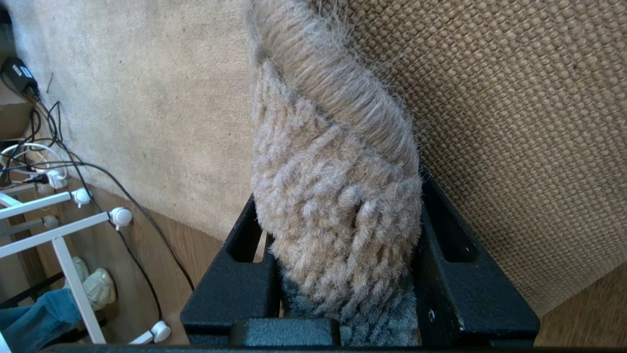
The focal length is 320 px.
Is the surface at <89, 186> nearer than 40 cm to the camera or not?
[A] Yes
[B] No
B
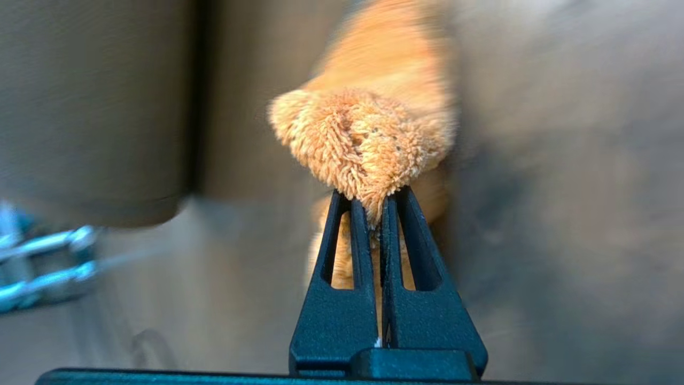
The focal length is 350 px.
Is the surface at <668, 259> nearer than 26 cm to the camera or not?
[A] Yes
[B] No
A
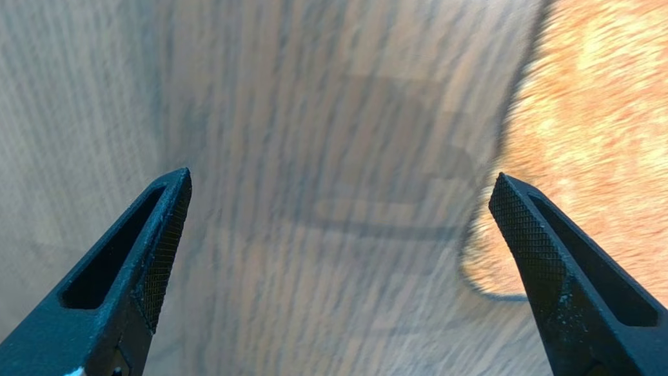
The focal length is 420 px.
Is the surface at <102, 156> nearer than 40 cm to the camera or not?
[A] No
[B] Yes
B
